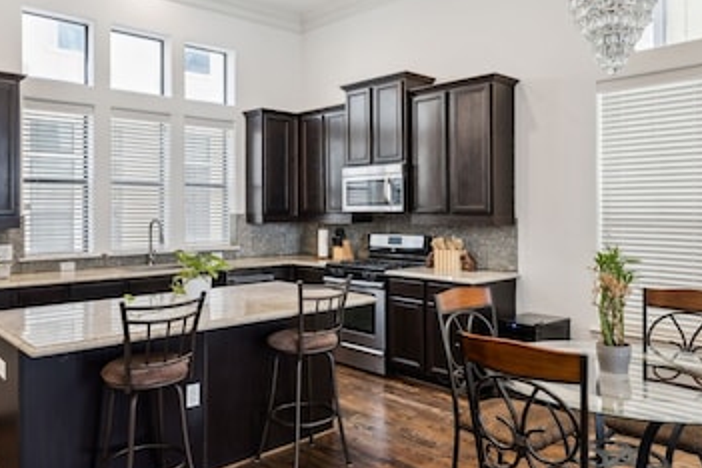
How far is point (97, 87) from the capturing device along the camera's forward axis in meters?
5.60

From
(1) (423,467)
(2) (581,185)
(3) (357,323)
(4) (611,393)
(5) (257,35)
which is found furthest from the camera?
(5) (257,35)

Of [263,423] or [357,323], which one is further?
[357,323]

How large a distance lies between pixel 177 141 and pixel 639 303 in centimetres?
453

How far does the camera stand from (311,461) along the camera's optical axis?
3.61 m

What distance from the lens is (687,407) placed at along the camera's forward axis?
2.20m

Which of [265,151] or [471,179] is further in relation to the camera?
[265,151]

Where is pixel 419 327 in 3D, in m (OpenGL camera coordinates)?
(0.58, -0.79, -5.22)

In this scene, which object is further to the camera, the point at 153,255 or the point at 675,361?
the point at 153,255

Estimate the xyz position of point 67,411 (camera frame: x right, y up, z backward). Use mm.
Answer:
(-1343, -832, -2847)

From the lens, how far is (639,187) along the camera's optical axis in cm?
451

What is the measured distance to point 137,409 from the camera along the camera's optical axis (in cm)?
307

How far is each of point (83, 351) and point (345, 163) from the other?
389cm

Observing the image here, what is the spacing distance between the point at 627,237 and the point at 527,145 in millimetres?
1123

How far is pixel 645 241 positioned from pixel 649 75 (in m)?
1.21

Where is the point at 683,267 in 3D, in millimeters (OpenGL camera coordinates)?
(2341, -227, -4306)

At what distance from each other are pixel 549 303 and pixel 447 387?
43.4 inches

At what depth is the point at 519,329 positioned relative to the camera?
4620 mm

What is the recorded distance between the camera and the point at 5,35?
5035mm

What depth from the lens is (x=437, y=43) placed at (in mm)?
5832

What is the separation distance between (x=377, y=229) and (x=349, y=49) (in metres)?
2.08

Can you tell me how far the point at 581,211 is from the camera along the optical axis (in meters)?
4.83

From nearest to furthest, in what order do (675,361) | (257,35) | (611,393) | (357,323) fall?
1. (611,393)
2. (675,361)
3. (357,323)
4. (257,35)
